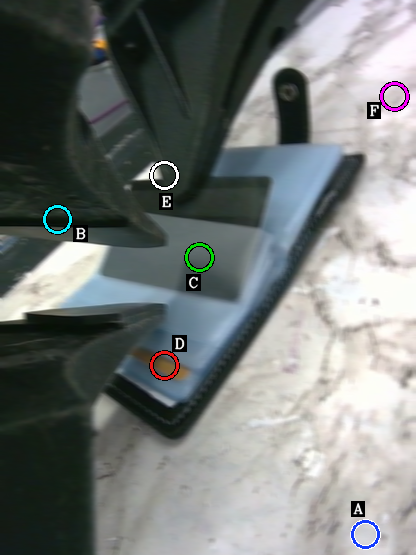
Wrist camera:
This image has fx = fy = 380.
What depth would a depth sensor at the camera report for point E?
17.7 centimeters
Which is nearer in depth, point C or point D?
point D
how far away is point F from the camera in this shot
23.5 centimeters
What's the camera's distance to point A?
8.7 centimeters
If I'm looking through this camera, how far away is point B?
8.3 centimeters
